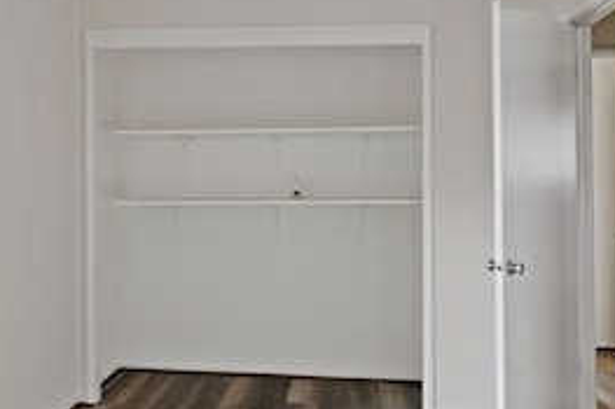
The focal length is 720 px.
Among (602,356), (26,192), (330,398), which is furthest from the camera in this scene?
(602,356)

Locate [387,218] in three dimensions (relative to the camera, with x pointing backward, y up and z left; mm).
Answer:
(-4720, -91, -507)

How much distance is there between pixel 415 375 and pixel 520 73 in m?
2.23

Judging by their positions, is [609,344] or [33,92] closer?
[33,92]

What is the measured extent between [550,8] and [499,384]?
201 centimetres

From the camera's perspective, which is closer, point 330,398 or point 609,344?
point 330,398

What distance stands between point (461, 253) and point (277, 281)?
4.50 feet

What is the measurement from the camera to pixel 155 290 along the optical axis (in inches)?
193

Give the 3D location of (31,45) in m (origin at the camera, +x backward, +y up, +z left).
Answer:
(-3.55, 0.79, 1.38)

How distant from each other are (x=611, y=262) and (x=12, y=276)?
4354mm

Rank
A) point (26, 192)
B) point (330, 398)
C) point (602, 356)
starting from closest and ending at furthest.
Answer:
1. point (26, 192)
2. point (330, 398)
3. point (602, 356)

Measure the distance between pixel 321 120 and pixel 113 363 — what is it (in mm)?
2128

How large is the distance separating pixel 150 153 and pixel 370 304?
1780 mm

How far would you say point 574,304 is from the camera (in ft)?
11.9

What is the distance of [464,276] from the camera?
3.94 metres

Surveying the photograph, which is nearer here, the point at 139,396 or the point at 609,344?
the point at 139,396

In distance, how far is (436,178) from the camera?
394 cm

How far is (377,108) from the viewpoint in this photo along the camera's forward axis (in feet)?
15.3

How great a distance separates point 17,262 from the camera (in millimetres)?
3426

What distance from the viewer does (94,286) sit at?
425cm

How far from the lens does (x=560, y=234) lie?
351 centimetres

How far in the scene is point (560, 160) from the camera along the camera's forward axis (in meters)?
3.50

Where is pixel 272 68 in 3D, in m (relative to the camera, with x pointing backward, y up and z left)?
(-4.74, 0.89, 0.24)
